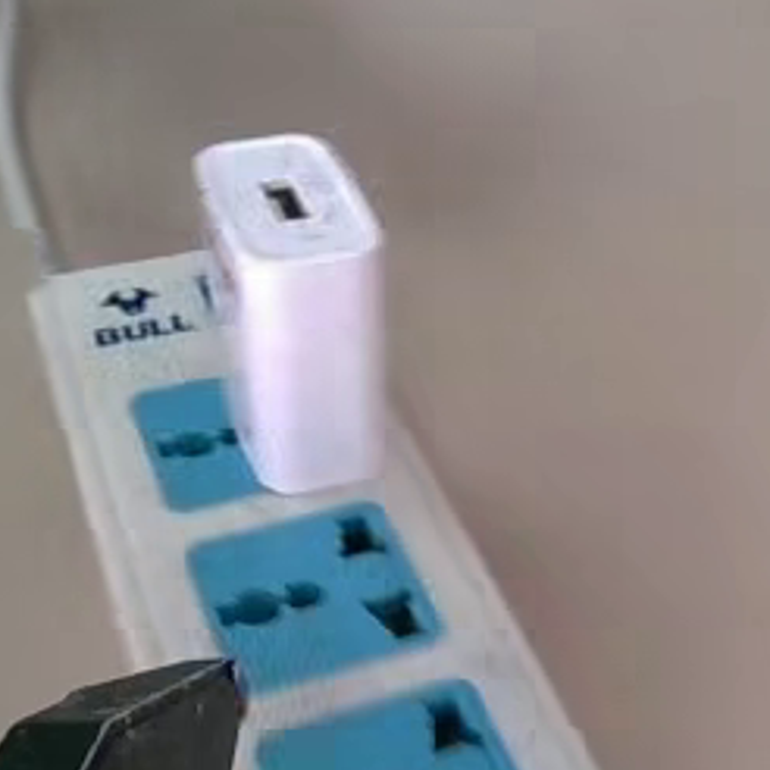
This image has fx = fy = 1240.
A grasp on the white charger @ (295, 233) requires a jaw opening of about 1.0 inches.
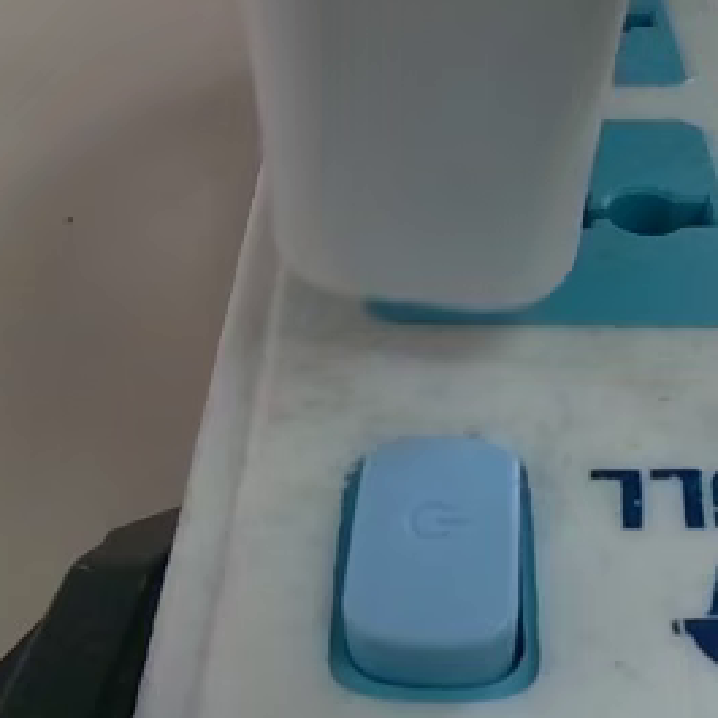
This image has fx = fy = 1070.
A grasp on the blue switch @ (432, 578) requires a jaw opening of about 0.4 inches.
